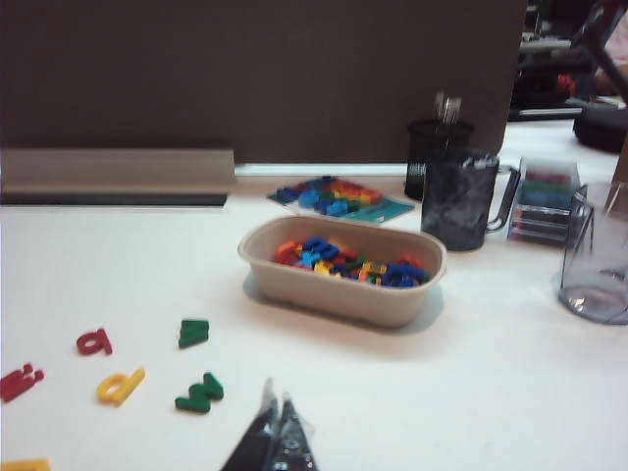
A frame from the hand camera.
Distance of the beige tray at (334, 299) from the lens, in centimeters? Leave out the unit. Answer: 37.5
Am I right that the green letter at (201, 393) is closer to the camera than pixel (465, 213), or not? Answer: Yes
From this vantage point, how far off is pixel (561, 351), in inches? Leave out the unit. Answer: 13.9
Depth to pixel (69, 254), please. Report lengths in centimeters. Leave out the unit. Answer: 50.3
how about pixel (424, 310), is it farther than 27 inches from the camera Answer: No
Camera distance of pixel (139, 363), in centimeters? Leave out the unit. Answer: 34.4
